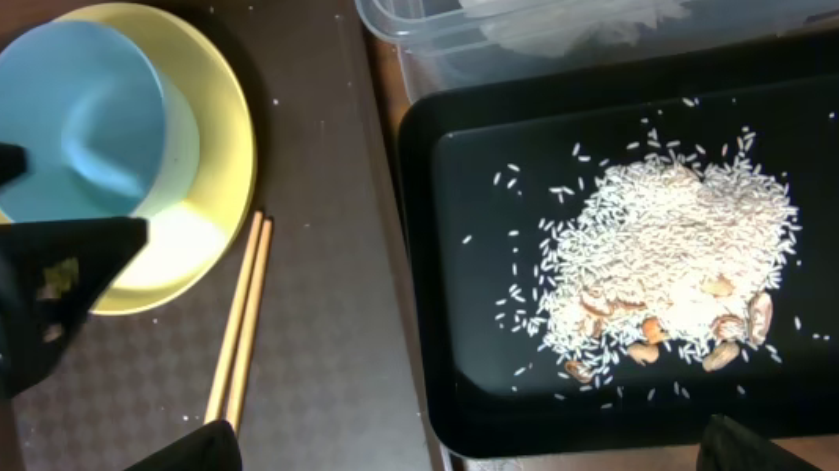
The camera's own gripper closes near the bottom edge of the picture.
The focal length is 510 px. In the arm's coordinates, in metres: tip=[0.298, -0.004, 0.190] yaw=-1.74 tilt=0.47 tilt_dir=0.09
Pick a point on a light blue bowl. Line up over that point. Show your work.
Light blue bowl: at (77, 101)
Going straight down, the gripper lands at: (505, 347)
Gap right in the picture ≈ -0.266 m
Gap up in the picture ≈ 0.148 m
Picture right, in the arm's axes = (cos(yaw), sin(yaw)) = (cos(-1.74), sin(-1.74)) = (-0.168, -0.986)
Picture up, in the arm's axes = (-sin(yaw), cos(yaw)) = (0.986, -0.168)
Move = gap right × picture right + gap up × picture up = -0.266 × (-0.168, -0.986) + 0.148 × (0.986, -0.168) = (0.191, 0.237) m
Target = tip + move = (0.298, -0.004) + (0.191, 0.237) = (0.489, 0.233) m
Length of the move = √(0.191² + 0.237²) = 0.304 m
Lined up before the move (within 0.02 m)? 0.304 ≥ 0.02, so no
